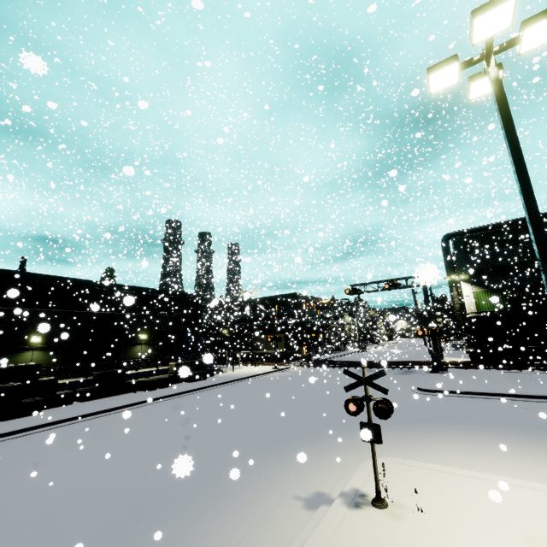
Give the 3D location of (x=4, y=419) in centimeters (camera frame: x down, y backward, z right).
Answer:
(786, -1476, -1450)

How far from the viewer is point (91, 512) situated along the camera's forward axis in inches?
267

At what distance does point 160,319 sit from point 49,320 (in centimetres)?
915

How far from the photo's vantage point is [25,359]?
18.7 m

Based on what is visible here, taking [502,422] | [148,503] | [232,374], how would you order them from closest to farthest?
1. [148,503]
2. [502,422]
3. [232,374]

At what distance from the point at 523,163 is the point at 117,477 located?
13.5m

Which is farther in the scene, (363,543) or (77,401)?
(77,401)

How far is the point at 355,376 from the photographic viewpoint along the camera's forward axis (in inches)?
263

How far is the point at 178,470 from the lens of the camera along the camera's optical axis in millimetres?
2084

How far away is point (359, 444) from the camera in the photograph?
10.1 m

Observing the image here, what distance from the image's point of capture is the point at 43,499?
24.4ft

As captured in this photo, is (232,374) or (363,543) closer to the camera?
(363,543)

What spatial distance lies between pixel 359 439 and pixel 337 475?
302 cm

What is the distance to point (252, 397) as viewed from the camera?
19109 millimetres

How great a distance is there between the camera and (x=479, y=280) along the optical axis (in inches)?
1292

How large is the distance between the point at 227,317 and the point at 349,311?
32.8 metres

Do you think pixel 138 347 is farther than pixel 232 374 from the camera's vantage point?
No

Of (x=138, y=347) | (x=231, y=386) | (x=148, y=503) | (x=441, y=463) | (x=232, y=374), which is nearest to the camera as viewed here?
(x=148, y=503)

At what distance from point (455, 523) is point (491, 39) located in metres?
10.1

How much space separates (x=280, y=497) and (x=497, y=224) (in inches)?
1558

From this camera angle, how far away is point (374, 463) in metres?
6.19

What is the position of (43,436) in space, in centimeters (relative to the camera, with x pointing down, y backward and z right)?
(761, -1279, -1077)

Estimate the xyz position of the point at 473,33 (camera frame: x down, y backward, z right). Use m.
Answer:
(-5.09, -5.80, 4.25)
